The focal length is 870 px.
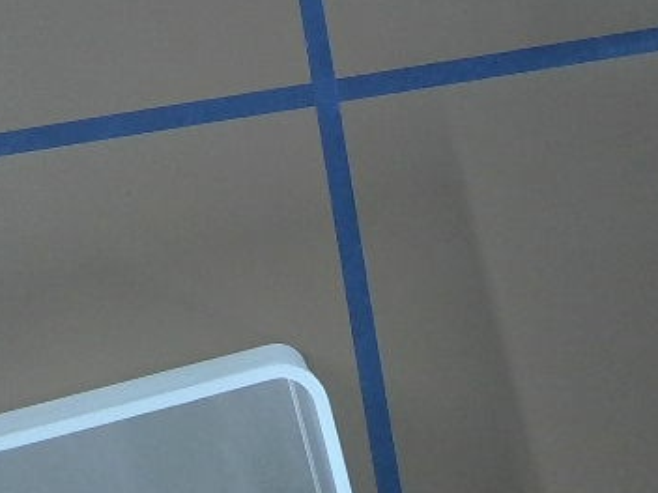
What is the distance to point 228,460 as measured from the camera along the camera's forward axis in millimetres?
367

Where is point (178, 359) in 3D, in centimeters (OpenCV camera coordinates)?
(-6.3, 4.7, 36.7)

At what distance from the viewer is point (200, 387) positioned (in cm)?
26.2

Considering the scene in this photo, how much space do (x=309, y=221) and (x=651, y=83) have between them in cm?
15.4

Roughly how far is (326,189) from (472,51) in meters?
0.084

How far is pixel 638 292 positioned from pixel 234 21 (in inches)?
7.98

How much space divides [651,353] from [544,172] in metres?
0.087

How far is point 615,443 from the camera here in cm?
37.3

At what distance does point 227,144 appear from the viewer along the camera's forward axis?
36.2cm

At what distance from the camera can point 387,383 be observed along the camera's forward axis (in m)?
0.369

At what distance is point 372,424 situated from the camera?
1.213 ft

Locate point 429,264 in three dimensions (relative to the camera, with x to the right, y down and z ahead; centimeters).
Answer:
(4.2, 0.7, 36.7)

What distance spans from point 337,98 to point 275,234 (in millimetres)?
63

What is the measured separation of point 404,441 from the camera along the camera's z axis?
1.216 feet

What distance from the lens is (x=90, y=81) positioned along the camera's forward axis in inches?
14.13

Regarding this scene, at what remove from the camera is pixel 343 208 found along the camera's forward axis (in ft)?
1.197

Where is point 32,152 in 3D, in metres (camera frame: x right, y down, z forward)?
(-0.125, -0.040, 0.360)

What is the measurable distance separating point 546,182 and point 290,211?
10.8 centimetres
